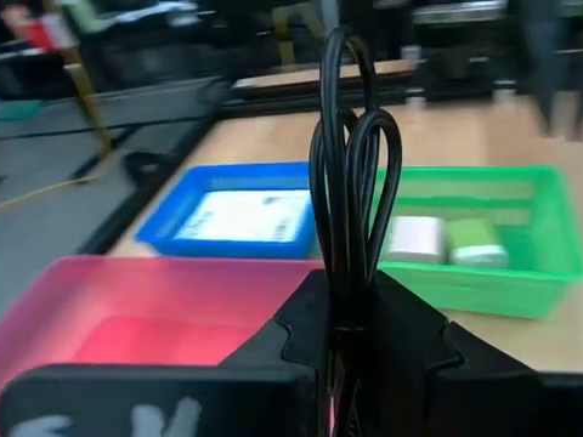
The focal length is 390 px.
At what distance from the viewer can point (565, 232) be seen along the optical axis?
247 millimetres

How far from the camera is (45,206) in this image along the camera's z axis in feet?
8.13

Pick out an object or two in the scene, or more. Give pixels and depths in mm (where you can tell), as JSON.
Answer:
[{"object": "white block", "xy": [417, 238], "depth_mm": 301}, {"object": "pale green block", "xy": [475, 240], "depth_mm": 280}, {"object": "looped black cable", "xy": [349, 170]}, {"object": "white printed packet", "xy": [243, 219], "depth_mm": 370}]

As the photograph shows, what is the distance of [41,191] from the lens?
267.7 centimetres

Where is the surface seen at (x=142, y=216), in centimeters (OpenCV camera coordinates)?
(-17.5, -0.2, 46.5)

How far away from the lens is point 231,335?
0.31m

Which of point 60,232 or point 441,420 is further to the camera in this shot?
point 60,232

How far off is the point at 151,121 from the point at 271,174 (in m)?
3.24

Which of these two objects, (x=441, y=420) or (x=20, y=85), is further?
(x=20, y=85)

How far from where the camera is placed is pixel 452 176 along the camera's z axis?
1.037 feet

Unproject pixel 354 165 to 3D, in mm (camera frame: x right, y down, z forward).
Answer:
(14, -11, 85)

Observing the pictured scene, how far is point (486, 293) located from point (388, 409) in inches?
7.65

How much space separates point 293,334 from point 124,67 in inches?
176.80

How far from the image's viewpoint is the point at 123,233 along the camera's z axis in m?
0.45

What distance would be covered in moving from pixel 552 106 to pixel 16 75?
17.201 ft

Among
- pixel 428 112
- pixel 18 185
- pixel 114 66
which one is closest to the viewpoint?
pixel 428 112

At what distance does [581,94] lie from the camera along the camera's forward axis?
19.2cm

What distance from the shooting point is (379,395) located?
87mm
